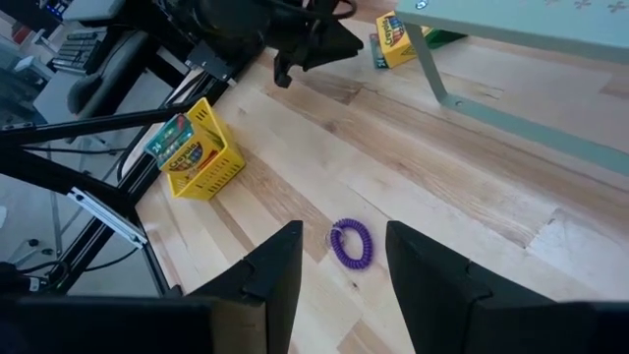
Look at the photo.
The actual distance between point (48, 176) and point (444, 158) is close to 23 inches.
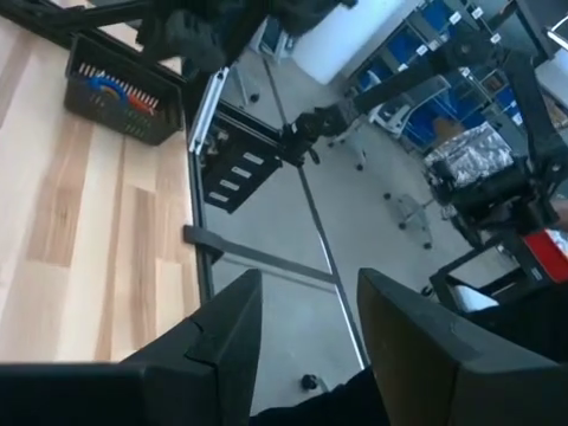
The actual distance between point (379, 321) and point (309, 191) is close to 111 inches.
